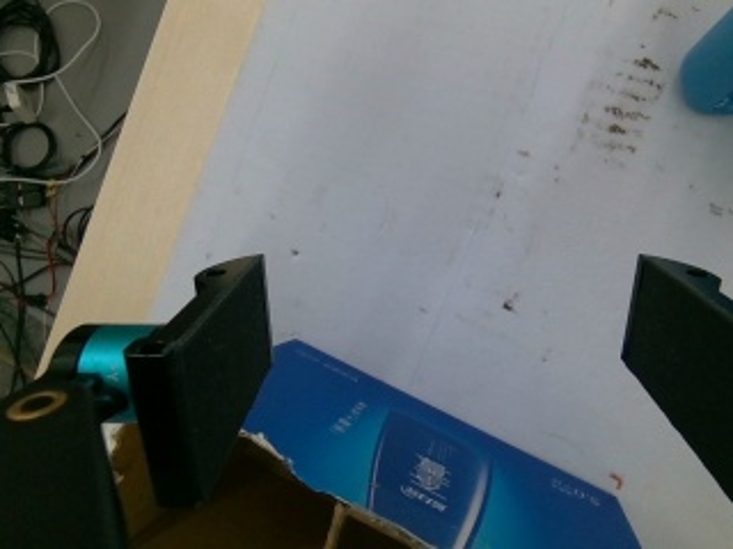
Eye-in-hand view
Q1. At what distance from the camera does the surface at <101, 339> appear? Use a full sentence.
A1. Relative to the camera, the surface at <101, 339> sits at a depth of 8.4 cm.

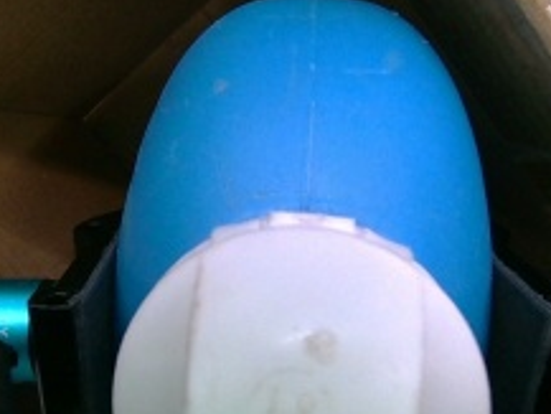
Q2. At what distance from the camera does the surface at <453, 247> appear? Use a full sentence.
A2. Relative to the camera, the surface at <453, 247> sits at a depth of 8.0 cm.

